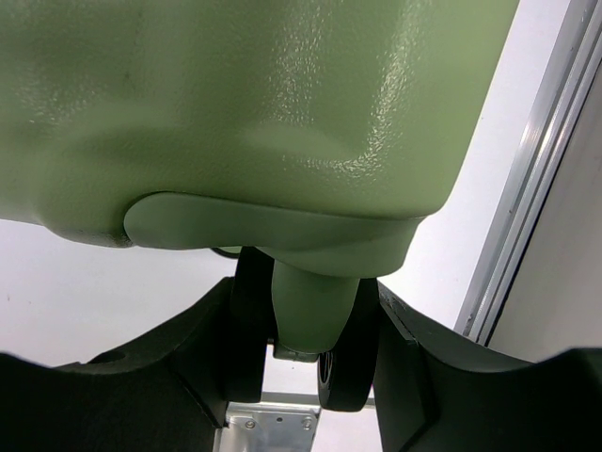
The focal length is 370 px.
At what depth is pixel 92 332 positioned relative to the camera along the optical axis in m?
0.340

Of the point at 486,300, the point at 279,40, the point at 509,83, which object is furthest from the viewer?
the point at 486,300

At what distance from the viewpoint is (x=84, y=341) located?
13.48 inches

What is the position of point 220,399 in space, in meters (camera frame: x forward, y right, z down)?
(0.111, -0.026, 0.051)

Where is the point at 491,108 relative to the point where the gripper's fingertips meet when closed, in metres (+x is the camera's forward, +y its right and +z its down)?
(0.158, 0.156, -0.123)

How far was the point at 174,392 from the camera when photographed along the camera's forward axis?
0.243 feet

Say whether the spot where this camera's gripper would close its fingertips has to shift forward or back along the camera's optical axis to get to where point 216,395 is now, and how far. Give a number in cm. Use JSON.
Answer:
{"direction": "back", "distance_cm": 4.1}

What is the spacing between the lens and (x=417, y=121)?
6.9cm

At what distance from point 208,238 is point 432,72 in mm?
54

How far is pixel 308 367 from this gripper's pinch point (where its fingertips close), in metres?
0.261

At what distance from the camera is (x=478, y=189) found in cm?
33.2

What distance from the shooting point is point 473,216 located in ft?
1.117

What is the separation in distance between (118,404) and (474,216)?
0.343 m

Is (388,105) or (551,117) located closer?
(388,105)

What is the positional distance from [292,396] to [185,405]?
1.114 feet

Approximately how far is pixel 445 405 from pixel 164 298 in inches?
12.37

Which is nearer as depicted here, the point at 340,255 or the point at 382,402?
the point at 340,255

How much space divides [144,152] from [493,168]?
325 mm

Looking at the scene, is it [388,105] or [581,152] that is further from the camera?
[581,152]

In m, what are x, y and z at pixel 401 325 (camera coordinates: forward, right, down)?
(0.095, 0.024, 0.024)

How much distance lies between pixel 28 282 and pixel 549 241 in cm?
49.6

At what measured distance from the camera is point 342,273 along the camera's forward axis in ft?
0.277

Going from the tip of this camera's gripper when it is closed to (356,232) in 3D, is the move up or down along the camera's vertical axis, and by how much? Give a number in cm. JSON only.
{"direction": "up", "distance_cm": 2.1}

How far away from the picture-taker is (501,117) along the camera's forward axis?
12.20 inches

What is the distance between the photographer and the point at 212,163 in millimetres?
70

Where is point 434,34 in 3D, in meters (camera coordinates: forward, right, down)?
(0.063, 0.022, -0.034)

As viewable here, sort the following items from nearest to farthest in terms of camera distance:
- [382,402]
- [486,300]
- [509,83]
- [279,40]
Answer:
[279,40]
[382,402]
[509,83]
[486,300]
